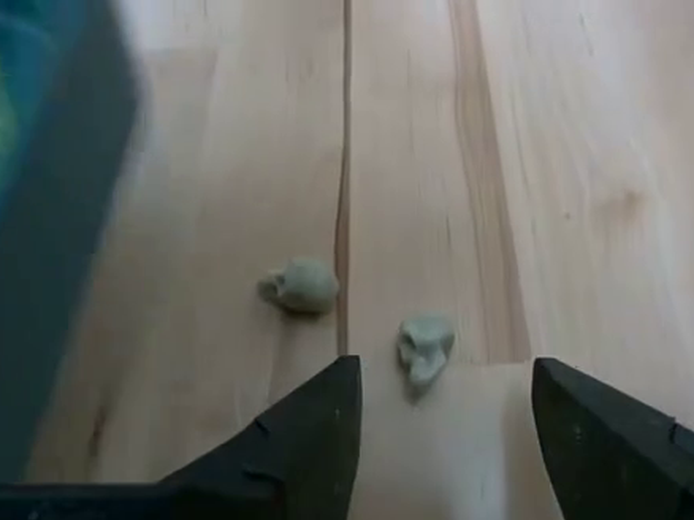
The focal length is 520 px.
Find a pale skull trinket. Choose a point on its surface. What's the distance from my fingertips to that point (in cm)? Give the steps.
Where the fingertips would meet: at (449, 379), depth ≈ 11.0 cm
Pale skull trinket: at (427, 349), depth ≈ 11.8 cm
Forward = object depth − fingertip depth = 11.8 − 11.0 = 0.8 cm
Right of the fingertips ≈ -0.4 cm
Down from the fingertips ≈ -0.5 cm
Distance = √(forward² + right² + down²) = √(0.8² + (-0.4)² + (-0.5)²) = 1.0 cm
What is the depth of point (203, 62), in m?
0.164
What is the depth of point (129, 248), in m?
0.134
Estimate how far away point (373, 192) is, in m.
0.141
